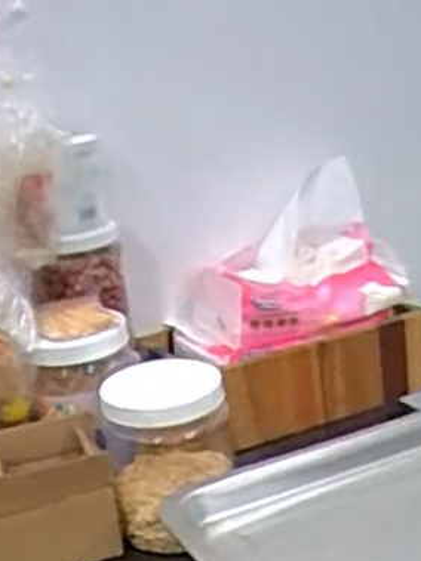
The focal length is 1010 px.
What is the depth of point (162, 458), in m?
0.74
